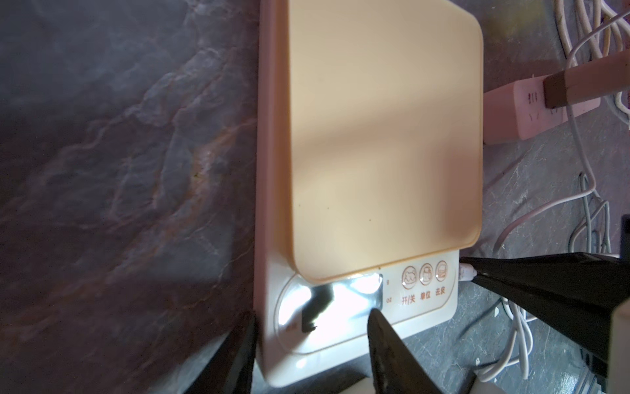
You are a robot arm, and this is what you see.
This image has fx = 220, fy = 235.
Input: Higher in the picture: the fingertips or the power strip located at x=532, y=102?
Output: The power strip located at x=532, y=102.
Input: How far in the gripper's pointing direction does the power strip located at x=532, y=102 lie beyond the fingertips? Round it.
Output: About 13 cm.
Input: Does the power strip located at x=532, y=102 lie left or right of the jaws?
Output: Right.
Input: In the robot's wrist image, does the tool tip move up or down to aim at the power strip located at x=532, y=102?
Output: Up.
